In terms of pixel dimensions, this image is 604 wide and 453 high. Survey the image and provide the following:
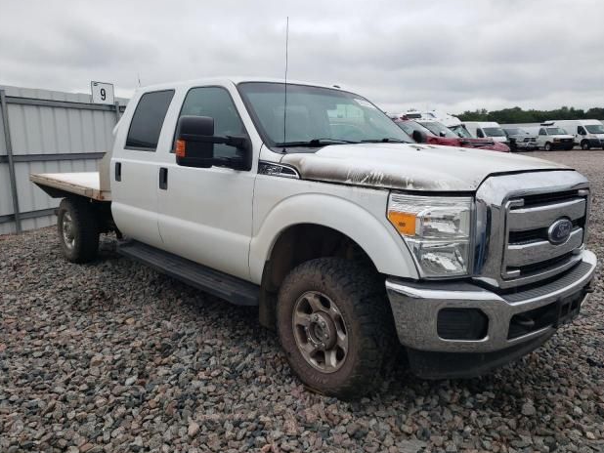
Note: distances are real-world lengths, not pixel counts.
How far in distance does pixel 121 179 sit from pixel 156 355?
1.91 metres

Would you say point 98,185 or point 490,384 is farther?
point 98,185

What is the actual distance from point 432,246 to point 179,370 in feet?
6.32

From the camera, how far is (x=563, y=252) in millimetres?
2842

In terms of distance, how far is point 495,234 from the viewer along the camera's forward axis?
2.45 meters

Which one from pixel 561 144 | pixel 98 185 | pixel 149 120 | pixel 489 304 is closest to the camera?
pixel 489 304

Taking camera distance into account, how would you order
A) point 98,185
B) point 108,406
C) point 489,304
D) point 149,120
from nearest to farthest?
point 489,304
point 108,406
point 149,120
point 98,185

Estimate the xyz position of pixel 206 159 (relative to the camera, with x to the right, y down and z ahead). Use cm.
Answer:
(-60, -42, 320)

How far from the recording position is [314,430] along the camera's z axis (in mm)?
2728

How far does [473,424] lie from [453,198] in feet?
4.20

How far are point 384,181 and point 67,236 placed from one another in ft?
15.7

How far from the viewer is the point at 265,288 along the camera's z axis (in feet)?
11.0

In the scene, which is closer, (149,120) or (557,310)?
(557,310)

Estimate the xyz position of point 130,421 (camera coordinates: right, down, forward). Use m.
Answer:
(-0.97, 1.10, 2.84)

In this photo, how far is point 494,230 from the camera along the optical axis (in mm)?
2440

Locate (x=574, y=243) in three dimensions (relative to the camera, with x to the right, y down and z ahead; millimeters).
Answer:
(1605, 101, 2950)

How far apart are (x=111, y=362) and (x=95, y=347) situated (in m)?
0.33

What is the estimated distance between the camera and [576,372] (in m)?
3.32

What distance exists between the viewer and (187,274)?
3.90 m

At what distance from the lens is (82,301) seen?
15.5 ft

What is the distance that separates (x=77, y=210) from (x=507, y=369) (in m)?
4.74

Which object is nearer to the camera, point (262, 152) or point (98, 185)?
point (262, 152)

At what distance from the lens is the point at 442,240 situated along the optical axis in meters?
2.45
